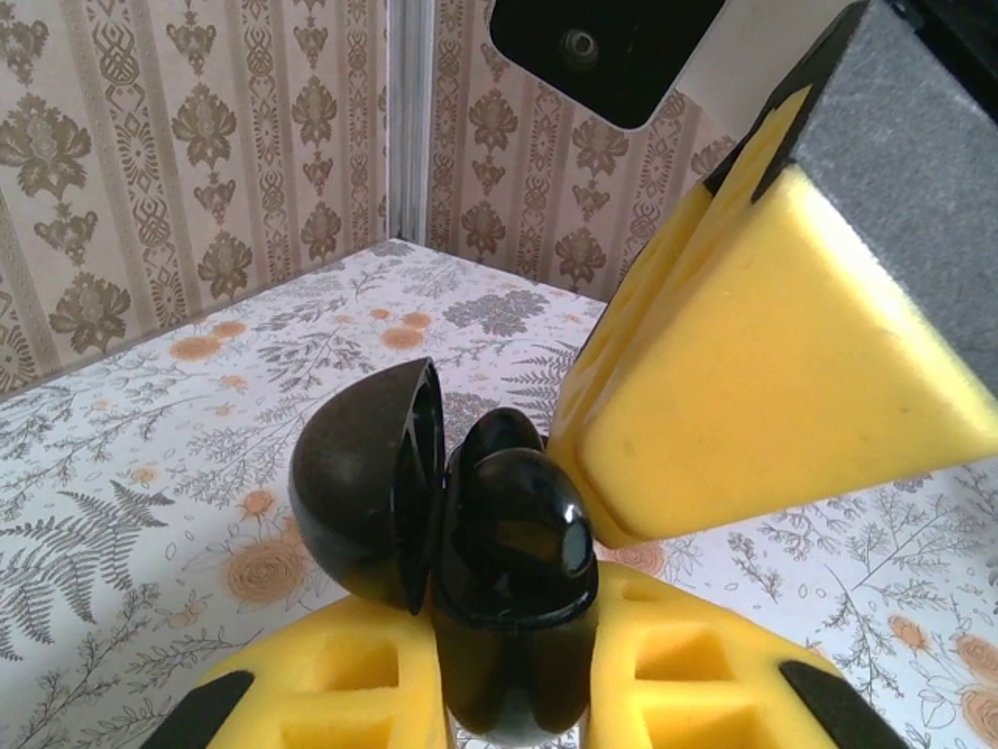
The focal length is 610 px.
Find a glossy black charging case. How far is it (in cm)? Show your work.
Position in the image: (484, 529)
Opposite edges: (401, 607), (557, 469)
Size in pixels = sqrt((557 - 401)^2 + (607 - 469)^2) = 208 px
True size ≈ 2.5 cm
Distance = focal length * true size / size in pixels = 610 * 2.5 / 208 = 7.3 cm
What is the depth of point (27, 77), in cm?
42.8
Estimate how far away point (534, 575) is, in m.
0.069
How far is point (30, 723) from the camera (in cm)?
26.4
